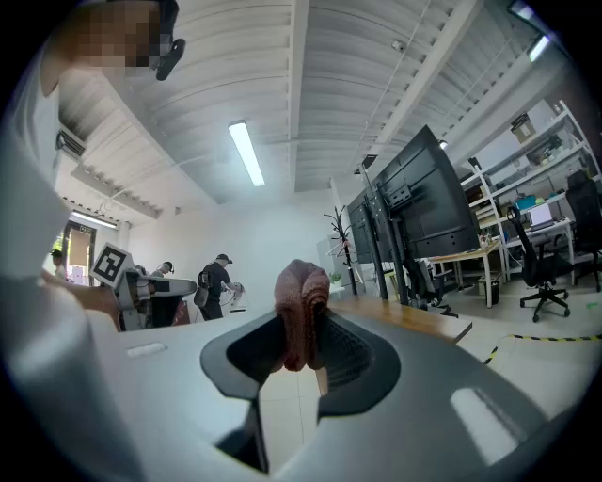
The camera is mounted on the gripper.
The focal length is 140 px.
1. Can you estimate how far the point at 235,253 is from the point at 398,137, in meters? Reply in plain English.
I get 3.67m.
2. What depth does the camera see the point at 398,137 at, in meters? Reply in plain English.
I'd estimate 1.88m.
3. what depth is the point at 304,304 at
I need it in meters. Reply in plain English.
The point at 304,304 sits about 0.09m away.
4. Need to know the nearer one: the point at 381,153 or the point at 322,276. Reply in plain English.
The point at 322,276 is nearer.
